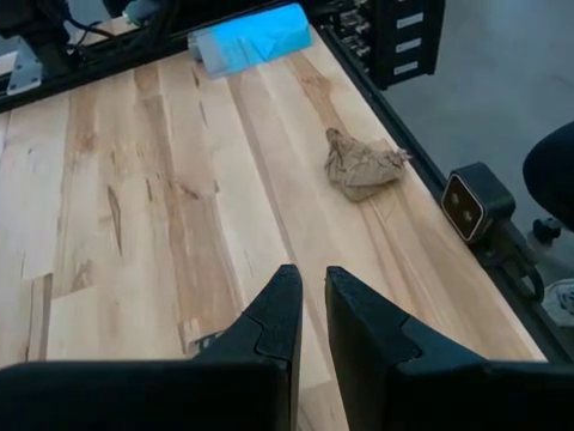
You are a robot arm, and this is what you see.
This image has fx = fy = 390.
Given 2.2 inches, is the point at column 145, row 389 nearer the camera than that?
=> Yes
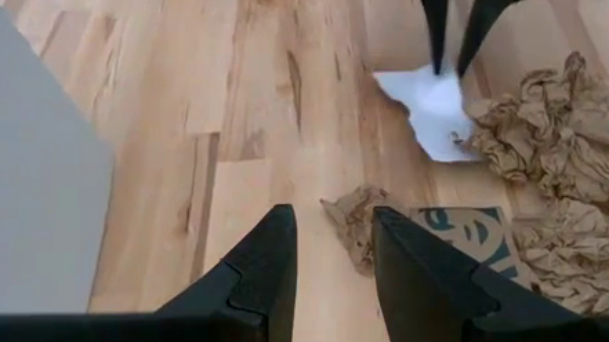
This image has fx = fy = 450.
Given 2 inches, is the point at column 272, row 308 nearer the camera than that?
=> No
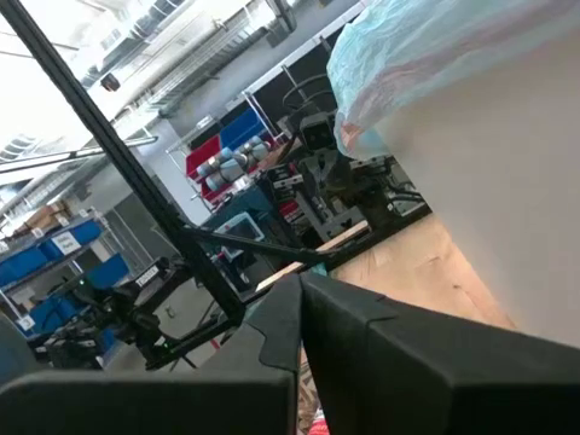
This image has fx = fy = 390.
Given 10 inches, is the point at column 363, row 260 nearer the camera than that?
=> No
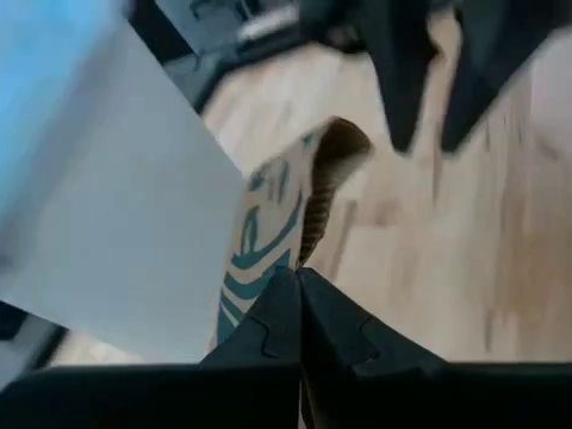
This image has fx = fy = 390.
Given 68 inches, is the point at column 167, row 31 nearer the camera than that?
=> No
